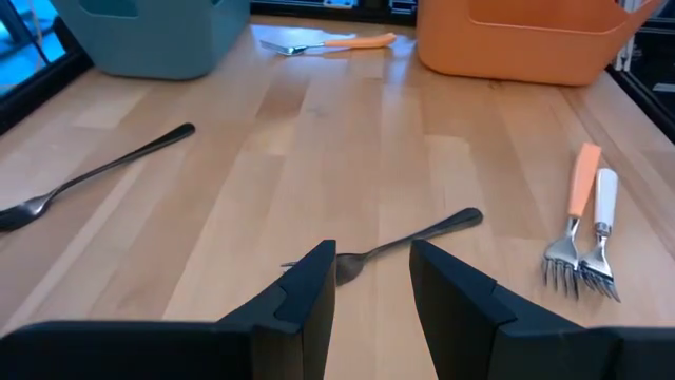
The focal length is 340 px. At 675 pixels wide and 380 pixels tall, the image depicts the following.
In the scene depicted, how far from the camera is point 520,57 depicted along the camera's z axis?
421 mm

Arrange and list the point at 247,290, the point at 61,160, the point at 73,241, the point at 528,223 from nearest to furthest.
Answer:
the point at 247,290
the point at 73,241
the point at 528,223
the point at 61,160

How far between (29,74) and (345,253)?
1.390 ft

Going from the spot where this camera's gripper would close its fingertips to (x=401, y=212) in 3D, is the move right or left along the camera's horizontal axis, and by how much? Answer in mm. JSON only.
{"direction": "right", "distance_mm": 42}

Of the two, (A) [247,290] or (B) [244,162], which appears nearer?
(A) [247,290]

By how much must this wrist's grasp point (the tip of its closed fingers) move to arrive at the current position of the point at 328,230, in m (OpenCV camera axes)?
(-0.020, 0.011, 0.167)

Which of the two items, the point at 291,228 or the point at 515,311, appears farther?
the point at 291,228

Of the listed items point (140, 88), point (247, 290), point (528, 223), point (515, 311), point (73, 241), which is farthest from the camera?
point (140, 88)

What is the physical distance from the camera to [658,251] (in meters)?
0.275

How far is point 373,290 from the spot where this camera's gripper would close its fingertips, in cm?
14.1

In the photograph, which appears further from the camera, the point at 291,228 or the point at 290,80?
the point at 290,80

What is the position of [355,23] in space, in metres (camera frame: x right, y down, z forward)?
(0.026, -0.285, 0.571)

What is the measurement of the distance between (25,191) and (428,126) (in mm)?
386

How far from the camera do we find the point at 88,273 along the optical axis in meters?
0.240

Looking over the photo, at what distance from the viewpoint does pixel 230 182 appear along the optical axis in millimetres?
308

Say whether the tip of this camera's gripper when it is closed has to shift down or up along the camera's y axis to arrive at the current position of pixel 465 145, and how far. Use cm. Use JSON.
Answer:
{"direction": "up", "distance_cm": 7.0}

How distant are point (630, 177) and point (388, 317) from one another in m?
0.295

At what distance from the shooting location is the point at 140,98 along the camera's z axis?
1.296ft

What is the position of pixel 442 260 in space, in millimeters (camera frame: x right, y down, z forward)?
(26, 17, 89)

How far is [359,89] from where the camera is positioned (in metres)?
0.428

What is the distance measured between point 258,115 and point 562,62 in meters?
0.379

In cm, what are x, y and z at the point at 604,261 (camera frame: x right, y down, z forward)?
(20.6, 5.2, 26.3)

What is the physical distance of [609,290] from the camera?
9.76 inches

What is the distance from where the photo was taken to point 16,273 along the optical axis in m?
0.238

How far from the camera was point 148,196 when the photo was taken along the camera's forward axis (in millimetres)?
292

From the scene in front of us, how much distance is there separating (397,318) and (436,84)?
0.322 m

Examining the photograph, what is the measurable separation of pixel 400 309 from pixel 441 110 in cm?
25.9
